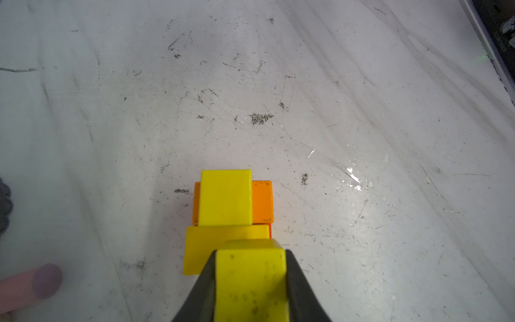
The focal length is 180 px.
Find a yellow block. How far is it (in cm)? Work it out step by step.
Position in the image: (251, 262)
Endpoints: (216, 280), (286, 280)
Apparent size = 286 − 216 = 70 px
Physical size ≈ 2.8 cm
Distance from the camera = focal length × physical size / apparent size = 180 × 2.8 / 70 = 7.2 cm
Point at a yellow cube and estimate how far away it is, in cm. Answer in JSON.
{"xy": [206, 238], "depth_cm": 12.4}
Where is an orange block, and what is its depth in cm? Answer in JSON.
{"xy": [261, 187], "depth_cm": 13.5}
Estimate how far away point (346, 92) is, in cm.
23.2
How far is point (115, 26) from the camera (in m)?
0.26
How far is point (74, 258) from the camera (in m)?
0.17
